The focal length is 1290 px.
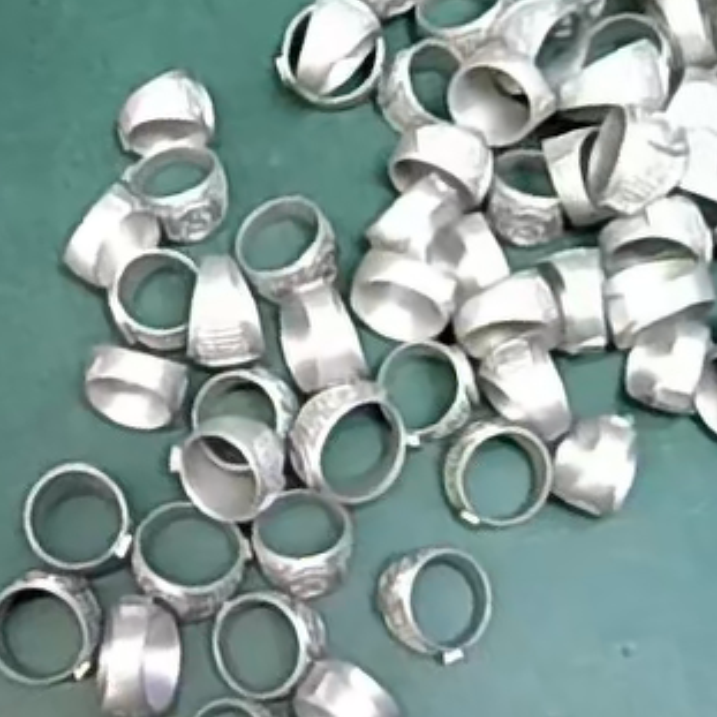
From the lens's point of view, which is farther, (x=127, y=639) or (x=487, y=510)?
(x=487, y=510)

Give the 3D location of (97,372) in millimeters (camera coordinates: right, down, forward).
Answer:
(-63, 3, 310)

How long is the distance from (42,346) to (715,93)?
0.184 meters

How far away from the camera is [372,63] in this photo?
348 millimetres

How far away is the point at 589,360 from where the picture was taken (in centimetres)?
33.5

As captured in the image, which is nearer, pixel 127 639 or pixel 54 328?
pixel 127 639

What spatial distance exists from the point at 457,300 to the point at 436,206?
0.027 metres

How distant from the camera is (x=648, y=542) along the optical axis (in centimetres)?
32.5

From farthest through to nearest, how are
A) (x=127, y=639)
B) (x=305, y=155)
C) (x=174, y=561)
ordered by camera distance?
(x=305, y=155), (x=174, y=561), (x=127, y=639)

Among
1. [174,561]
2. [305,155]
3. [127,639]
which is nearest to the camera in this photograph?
[127,639]

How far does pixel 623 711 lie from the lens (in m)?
0.314

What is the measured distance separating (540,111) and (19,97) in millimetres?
141

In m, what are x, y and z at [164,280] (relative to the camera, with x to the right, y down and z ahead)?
(-0.051, -0.021, 0.340)

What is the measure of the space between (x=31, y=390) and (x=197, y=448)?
0.163 feet

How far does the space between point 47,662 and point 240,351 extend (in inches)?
3.46

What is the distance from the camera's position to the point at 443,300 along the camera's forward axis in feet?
1.045

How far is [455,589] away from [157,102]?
0.144m

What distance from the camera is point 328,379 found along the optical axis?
0.315 metres

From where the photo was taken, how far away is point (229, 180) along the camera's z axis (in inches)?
13.67

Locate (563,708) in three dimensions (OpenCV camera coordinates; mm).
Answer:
(49, 84, 313)

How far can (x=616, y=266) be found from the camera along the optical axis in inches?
13.34

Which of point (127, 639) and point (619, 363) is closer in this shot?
point (127, 639)

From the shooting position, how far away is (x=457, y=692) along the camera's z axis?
31.2 cm
